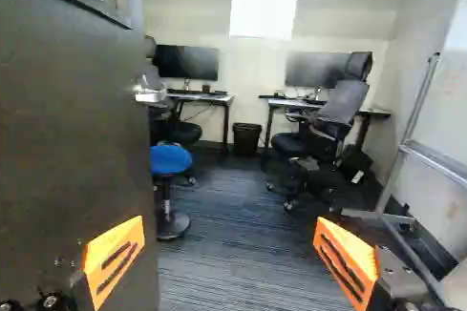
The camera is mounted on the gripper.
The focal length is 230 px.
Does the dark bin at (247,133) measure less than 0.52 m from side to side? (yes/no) yes
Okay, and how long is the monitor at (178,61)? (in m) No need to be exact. 0.8 m
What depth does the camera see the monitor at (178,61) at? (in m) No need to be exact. 2.8 m
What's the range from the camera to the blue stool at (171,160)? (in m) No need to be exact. 1.3 m
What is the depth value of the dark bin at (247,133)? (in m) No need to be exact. 2.9 m
